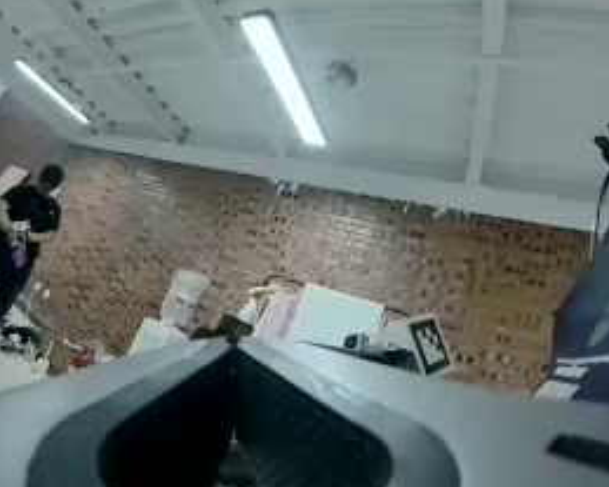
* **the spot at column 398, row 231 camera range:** 290.6 cm
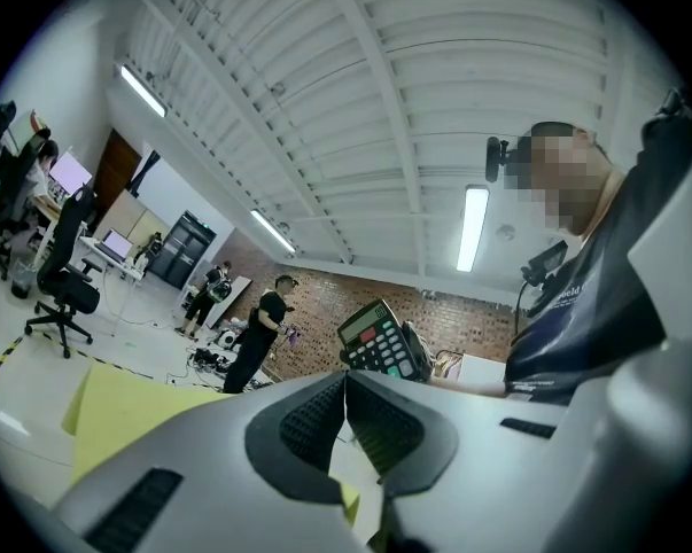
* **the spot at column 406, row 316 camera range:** 262.5 cm
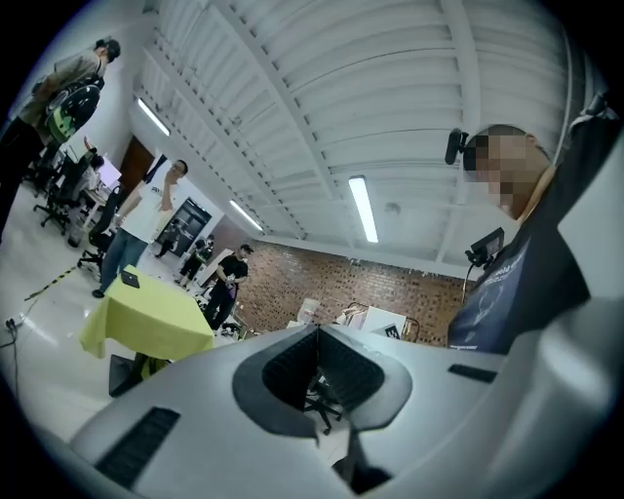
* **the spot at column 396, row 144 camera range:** 131.3 cm
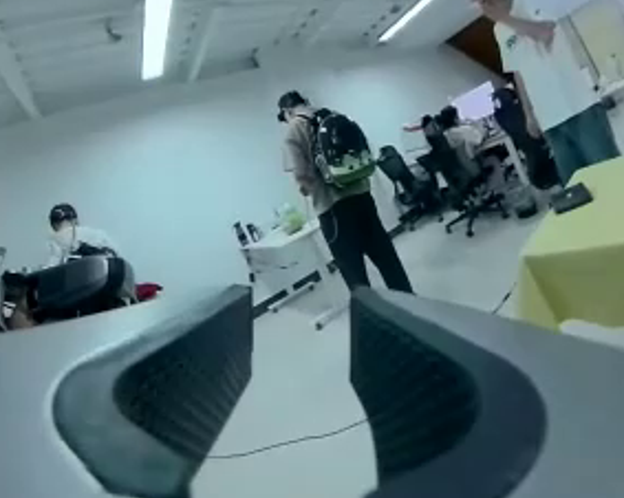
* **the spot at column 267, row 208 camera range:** 374.1 cm
